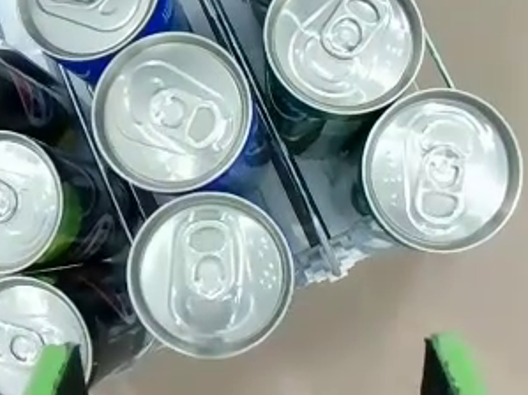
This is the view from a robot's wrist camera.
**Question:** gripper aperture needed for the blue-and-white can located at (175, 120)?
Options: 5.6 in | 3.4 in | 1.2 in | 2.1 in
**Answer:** 2.1 in

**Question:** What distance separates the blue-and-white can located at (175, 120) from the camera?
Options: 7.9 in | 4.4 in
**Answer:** 7.9 in

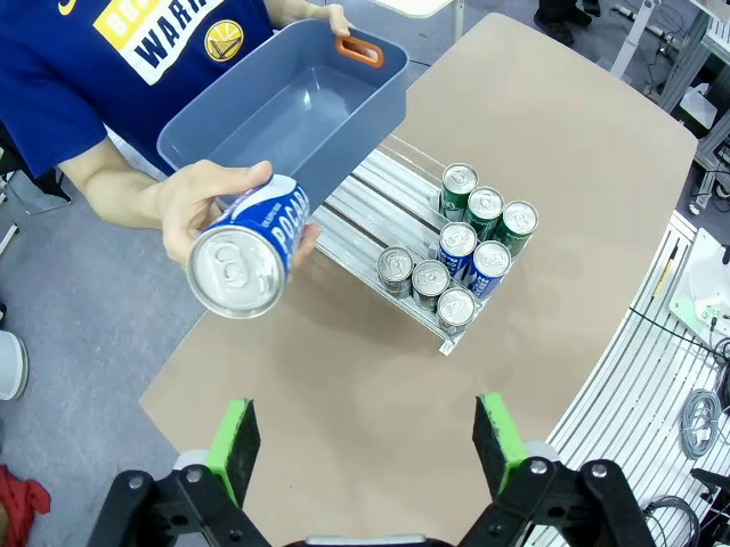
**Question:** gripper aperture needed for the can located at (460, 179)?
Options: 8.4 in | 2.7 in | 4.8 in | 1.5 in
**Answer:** 1.5 in

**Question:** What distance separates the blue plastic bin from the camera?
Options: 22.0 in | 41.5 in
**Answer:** 22.0 in

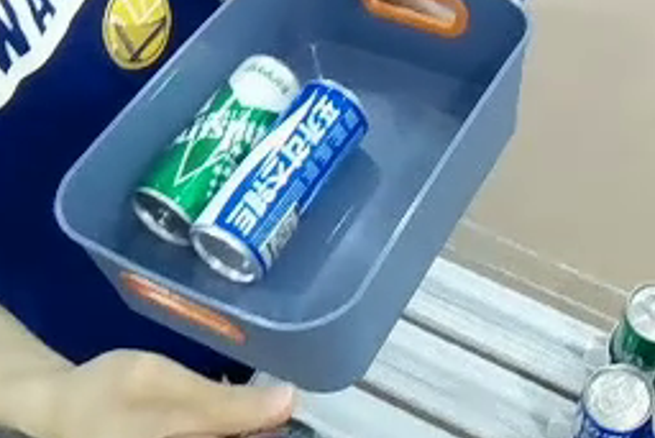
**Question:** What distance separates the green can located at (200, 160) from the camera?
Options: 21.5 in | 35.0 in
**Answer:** 21.5 in

